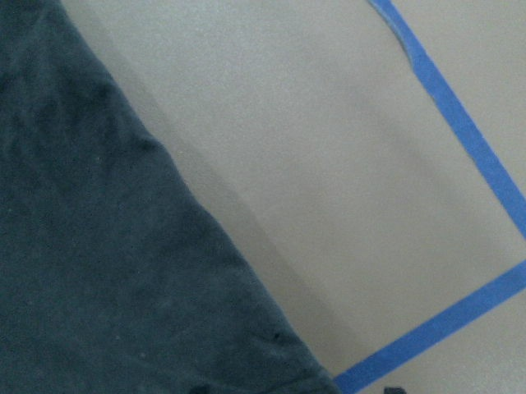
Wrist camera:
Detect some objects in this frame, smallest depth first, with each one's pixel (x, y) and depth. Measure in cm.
- blue tape: [476, 304], 16.1 cm
- dark gray cloth: [114, 279], 16.4 cm

